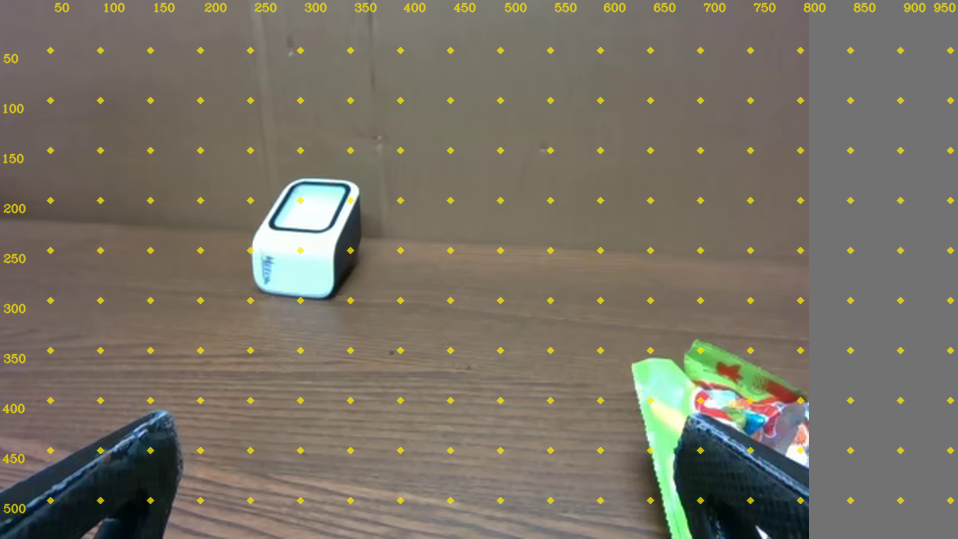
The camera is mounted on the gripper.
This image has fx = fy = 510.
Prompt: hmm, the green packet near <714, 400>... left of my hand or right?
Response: Right

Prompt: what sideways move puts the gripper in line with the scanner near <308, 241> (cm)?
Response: Left 11.8 centimeters

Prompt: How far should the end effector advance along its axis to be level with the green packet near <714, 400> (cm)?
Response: 16.8 centimeters

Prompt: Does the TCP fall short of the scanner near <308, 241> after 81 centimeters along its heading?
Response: No

